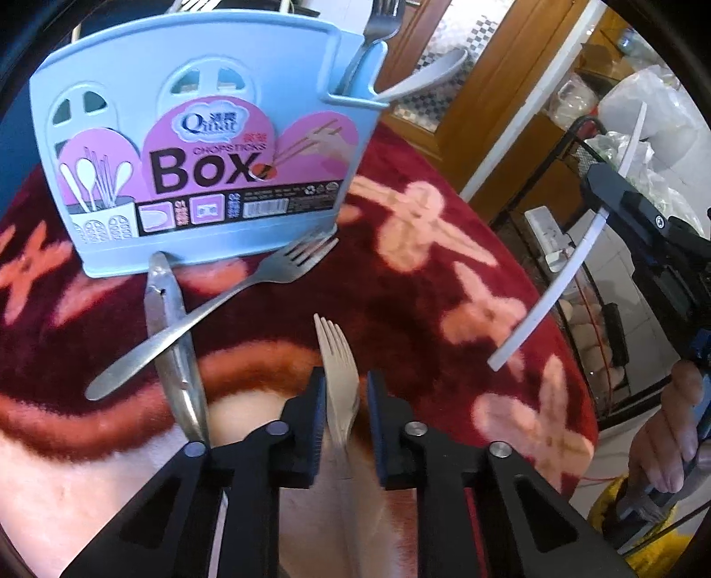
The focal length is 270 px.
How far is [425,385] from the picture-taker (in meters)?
0.144

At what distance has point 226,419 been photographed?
0.335 ft

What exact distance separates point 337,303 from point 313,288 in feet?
0.055

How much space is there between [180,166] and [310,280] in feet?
0.317

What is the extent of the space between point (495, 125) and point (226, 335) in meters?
1.571

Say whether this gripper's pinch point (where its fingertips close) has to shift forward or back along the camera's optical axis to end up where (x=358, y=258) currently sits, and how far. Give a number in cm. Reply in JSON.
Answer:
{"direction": "forward", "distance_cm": 5.4}

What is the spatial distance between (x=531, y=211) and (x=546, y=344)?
1.095 feet

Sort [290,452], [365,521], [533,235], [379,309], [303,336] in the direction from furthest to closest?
[533,235] > [379,309] > [303,336] > [365,521] > [290,452]

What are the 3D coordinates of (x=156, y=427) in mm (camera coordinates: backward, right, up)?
(-89, -84, -54)

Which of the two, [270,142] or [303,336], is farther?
[303,336]

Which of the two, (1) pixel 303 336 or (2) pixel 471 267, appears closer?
(1) pixel 303 336

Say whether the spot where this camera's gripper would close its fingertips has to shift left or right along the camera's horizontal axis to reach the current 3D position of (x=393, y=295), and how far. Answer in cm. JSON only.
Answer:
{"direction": "right", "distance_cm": 2.8}

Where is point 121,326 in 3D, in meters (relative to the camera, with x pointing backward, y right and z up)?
(-0.106, -0.119, -0.011)

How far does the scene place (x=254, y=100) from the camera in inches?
3.32

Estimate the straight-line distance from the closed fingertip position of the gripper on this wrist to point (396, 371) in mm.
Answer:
28

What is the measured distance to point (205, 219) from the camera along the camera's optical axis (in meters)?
0.128

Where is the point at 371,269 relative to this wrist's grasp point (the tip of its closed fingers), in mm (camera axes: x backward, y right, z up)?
(-52, 15, 58)

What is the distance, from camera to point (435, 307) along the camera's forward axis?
7.06 inches

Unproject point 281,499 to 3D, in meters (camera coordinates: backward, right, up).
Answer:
(-0.092, -0.029, -0.082)

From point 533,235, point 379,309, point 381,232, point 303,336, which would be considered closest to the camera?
point 303,336

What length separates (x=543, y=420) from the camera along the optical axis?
0.158 metres

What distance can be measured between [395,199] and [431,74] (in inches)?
5.82

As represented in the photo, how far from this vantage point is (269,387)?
11.7 cm

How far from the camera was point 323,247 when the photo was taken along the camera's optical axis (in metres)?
0.181

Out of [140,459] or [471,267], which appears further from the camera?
[471,267]

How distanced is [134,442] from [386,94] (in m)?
0.210

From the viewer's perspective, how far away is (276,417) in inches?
4.36
